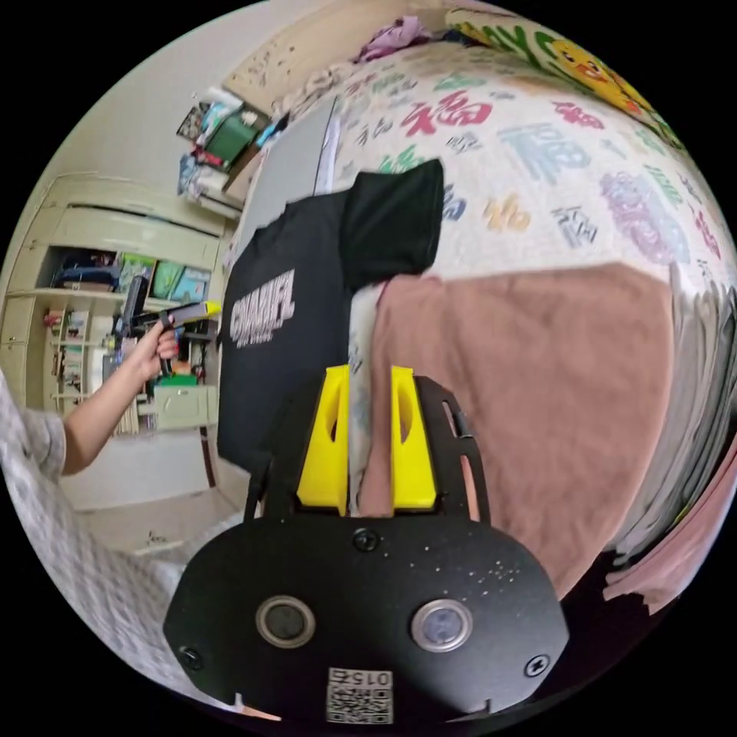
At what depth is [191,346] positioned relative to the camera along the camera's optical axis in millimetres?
1944

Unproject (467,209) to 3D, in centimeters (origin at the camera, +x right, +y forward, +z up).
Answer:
(12.9, 21.7, 21.4)

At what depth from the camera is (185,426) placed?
1.596 meters

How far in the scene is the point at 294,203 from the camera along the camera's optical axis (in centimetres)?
40.9

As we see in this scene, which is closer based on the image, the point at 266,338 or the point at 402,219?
the point at 402,219

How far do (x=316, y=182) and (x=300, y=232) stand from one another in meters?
0.163

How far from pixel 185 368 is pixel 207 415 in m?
0.581

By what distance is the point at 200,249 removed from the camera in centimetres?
162.4

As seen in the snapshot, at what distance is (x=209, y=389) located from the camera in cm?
182.7

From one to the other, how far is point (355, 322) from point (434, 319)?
0.484 ft

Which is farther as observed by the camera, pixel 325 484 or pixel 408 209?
pixel 408 209

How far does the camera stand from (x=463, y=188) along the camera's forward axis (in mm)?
216

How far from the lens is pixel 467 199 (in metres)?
0.215

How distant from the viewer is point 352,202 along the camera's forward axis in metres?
0.313

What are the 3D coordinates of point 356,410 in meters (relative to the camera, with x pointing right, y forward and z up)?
(-0.019, 0.313, -0.053)

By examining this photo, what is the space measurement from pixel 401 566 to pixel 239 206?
2259mm

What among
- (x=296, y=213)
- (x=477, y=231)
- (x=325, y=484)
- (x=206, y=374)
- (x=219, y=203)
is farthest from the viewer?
(x=206, y=374)

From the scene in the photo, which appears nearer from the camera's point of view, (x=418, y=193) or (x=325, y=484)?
(x=325, y=484)

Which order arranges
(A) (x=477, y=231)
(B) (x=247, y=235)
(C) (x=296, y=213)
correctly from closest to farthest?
1. (A) (x=477, y=231)
2. (C) (x=296, y=213)
3. (B) (x=247, y=235)

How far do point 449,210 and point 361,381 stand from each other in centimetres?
27.3

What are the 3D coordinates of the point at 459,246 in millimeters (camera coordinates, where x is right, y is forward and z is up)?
(112, 227, 158)

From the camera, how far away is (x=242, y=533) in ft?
0.140

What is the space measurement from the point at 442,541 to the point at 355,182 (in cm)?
49.1
